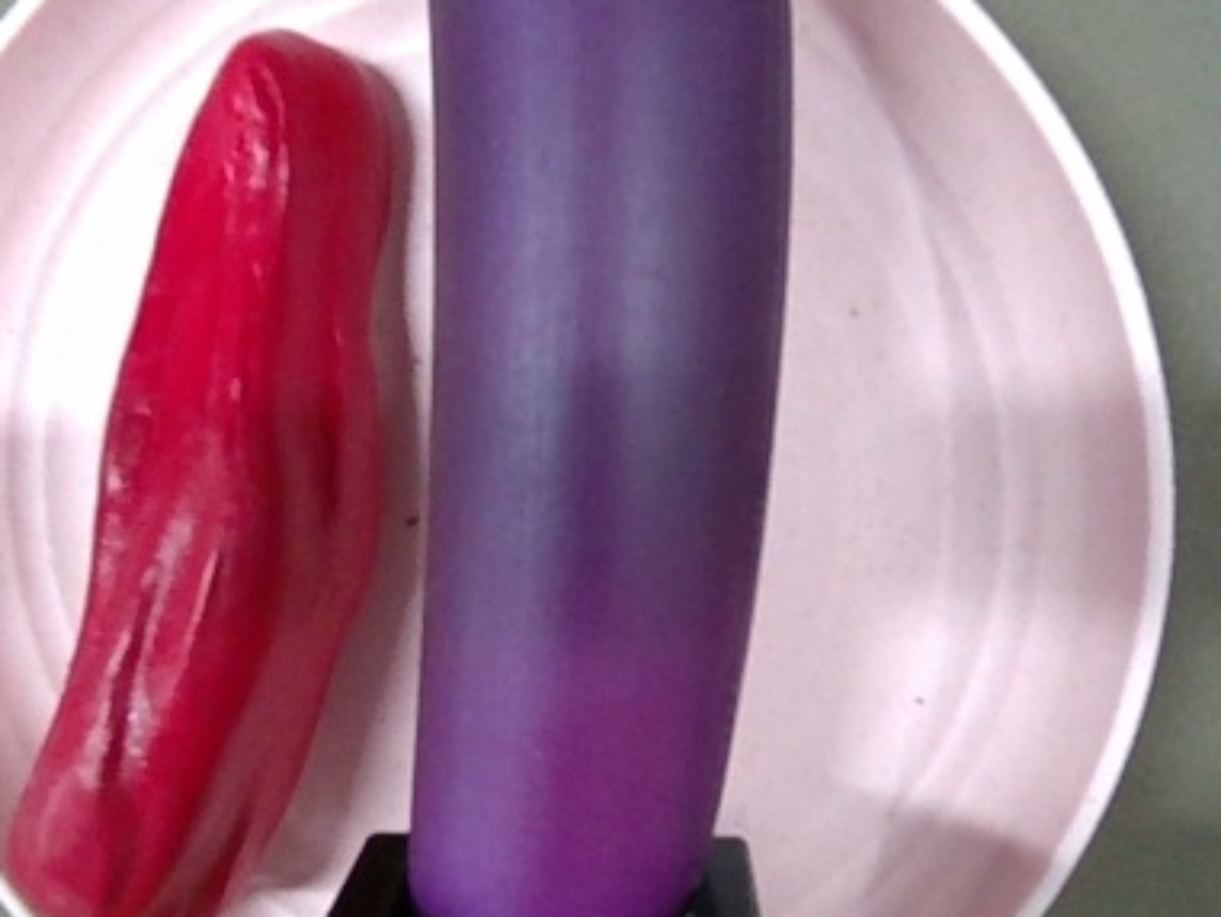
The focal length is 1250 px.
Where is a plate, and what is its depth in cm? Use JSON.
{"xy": [972, 540], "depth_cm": 17.6}
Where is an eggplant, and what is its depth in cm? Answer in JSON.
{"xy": [588, 347], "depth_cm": 11.7}
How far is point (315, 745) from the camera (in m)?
0.21
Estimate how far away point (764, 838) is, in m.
0.19
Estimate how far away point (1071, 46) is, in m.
0.18
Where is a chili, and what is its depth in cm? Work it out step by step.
Position in the image: (219, 633)
Endpoints: (98, 496), (369, 561)
Span in the image = √((369 - 98)² + (561 - 496)²) = 279 px
Actual span ≈ 3.9 cm
Depth = focal length · actual span / span in the image = 1250 · 3.9 / 279 = 17.5 cm
